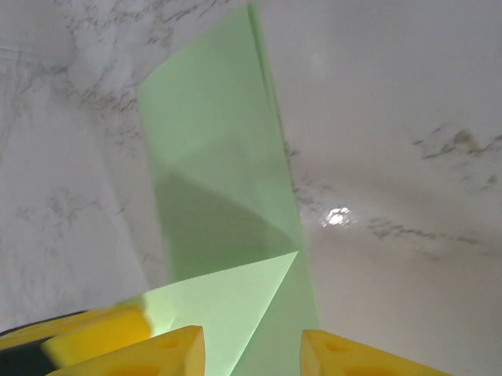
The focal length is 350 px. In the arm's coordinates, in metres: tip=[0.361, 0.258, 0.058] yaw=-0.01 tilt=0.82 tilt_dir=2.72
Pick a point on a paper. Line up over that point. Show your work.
Paper: at (227, 205)
Where the gripper would land: (340, 300)
Gap right in the picture ≈ -0.058 m
Gap up in the picture ≈ 0.030 m
Picture right, in the arm's axes = (cos(yaw), sin(yaw)) = (cos(-0.01), sin(-0.01)) = (1.000, -0.010)
Picture up, in the arm's axes = (-sin(yaw), cos(yaw)) = (0.010, 1.000)
Move = gap right × picture right + gap up × picture up = -0.058 × (1.000, -0.010) + 0.030 × (0.010, 1.000) = (-0.058, 0.031) m
Goal = tip + move = (0.361, 0.258) + (-0.058, 0.031) = (0.303, 0.289) m
Distance to move = √((-0.058)² + 0.031²) = 0.066 m
Lined up already (within 0.02 m)? 0.066 ≥ 0.02, so no
